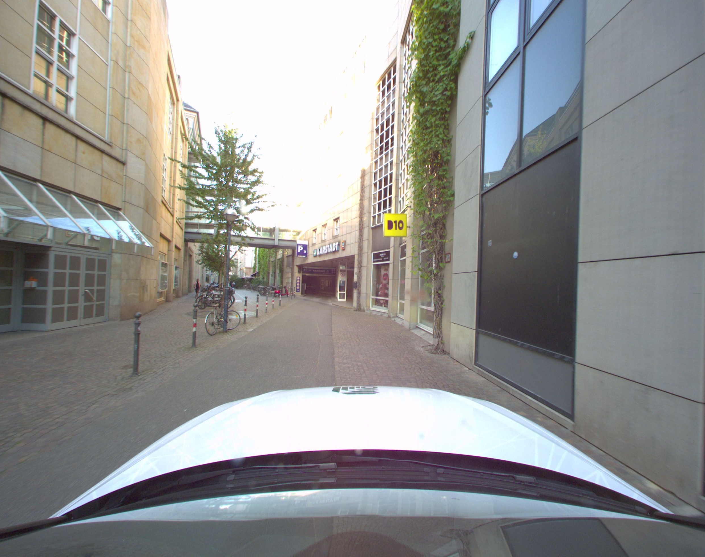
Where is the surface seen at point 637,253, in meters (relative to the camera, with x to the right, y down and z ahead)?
(2.35, -0.20, 2.28)

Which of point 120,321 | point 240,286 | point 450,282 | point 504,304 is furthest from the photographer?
point 240,286

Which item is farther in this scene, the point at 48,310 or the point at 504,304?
the point at 48,310

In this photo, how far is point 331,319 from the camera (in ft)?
38.6

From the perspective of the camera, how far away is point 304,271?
29532 mm

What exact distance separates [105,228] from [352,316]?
9.11m

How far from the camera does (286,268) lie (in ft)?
112

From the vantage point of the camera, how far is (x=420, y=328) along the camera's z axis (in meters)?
9.01

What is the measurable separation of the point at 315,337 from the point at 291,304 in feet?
40.8

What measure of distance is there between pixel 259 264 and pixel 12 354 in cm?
4851

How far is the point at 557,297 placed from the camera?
3.07 m

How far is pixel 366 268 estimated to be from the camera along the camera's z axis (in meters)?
15.3

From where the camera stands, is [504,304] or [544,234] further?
[504,304]

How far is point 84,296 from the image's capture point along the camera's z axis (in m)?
8.64

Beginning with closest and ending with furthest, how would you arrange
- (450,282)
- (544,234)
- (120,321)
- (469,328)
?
(544,234), (469,328), (450,282), (120,321)

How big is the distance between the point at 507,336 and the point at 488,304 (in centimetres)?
67

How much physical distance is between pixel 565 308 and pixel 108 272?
12564mm

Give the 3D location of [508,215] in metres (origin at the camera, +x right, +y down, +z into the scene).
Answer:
(2.29, -0.91, 4.07)

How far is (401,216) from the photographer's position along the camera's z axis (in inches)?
389

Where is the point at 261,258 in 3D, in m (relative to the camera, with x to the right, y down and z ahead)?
(-15.73, -3.49, 48.02)

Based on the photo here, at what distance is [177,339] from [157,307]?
877cm

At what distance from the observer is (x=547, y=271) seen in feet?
10.7
